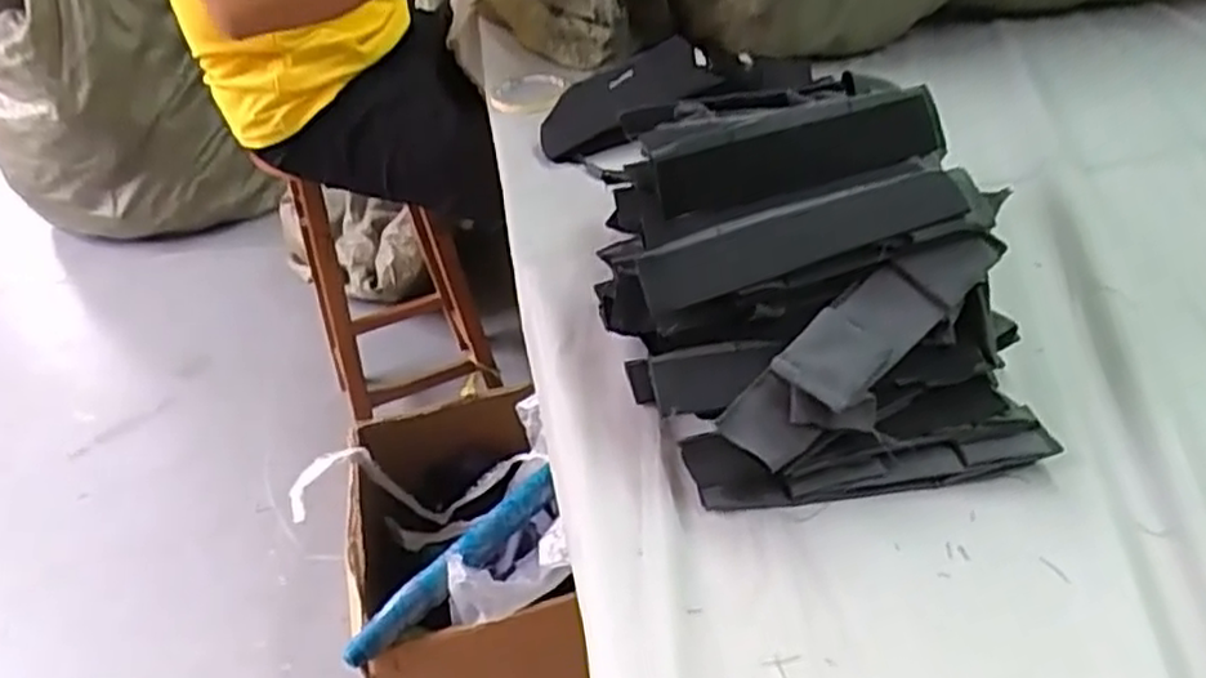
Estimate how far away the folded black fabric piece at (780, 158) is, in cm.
55.8
